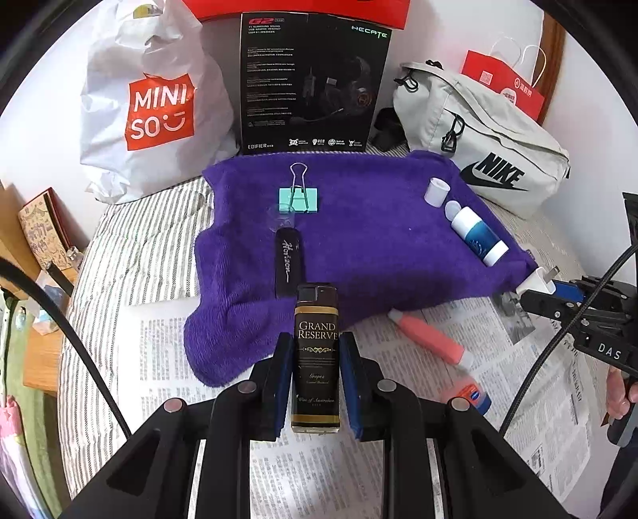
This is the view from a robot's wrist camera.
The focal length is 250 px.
I'm checking: the spot at <217, 401> further than 10 centimetres from the camera?
Answer:
no
closer to camera: the white Nike bag near <479, 135> or the white Miniso bag near <148, 103>?
Answer:
the white Miniso bag
Now determine: the pink tube near <429, 337> or the white cap near <437, 191>, which is farther from the camera?
Answer:
the white cap
Can you tell me whether the spot at <442, 184> or the spot at <184, 418> is closer to the camera?
Answer:
the spot at <184, 418>
From the camera, how far is the teal binder clip near <299, 197>? No need to be exact. Spell it out.
Answer:
twenty-five centimetres
Between the spot at <379, 393> and the black headset box near <315, 83>, what's closest to the camera?
Answer:
the spot at <379, 393>
From this vantage point, how far off is the spot at <475, 291>? No need to be exact. Spell it out.
Answer:
twenty-one centimetres
depth from camera for the spot at <337, 260>
No need to be exact. Spell it out.
Answer:
twenty-three centimetres
